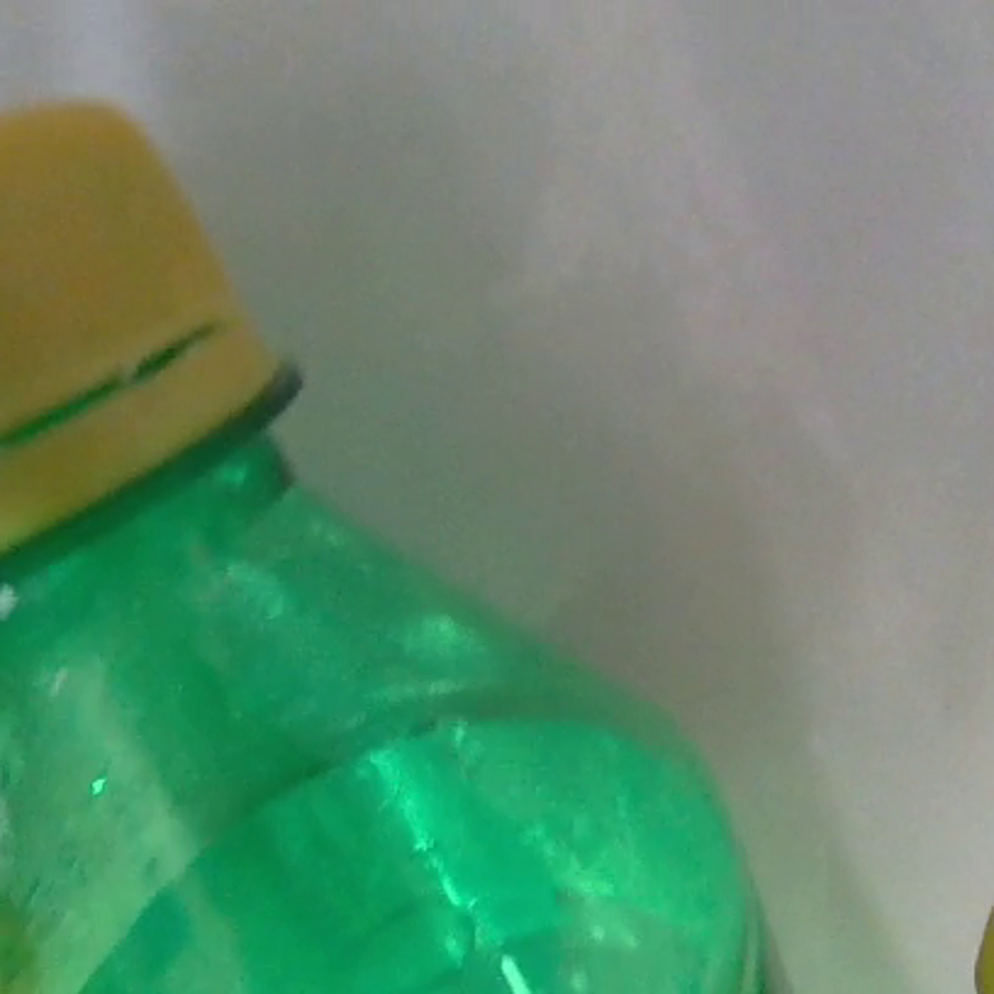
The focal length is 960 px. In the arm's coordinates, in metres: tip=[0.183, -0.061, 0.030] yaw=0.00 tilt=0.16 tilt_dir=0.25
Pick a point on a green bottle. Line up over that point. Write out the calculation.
Green bottle: at (25, 498)
Spot straight below the gripper: (472, 837)
Error right in the picture ≈ -0.035 m
Error up in the picture ≈ 0.046 m
Picture right, in the arm's axes = (cos(yaw), sin(yaw)) = (cos(0.00), sin(0.00)) = (1.000, 0.000)
Picture up, in the arm's axes = (-sin(yaw), cos(yaw)) = (0.000, 1.000)
Move = error right × picture right + error up × picture up = -0.035 × (1.000, 0.000) + 0.046 × (0.000, 1.000) = (-0.035, 0.046) m
New position = tip + move = (0.183, -0.061) + (-0.035, 0.046) = (0.148, -0.015) m
Distance to move = √((-0.035)² + 0.046²) = 0.058 m
Lined up before moving (within 0.02 m)? 0.058 ≥ 0.02, so no
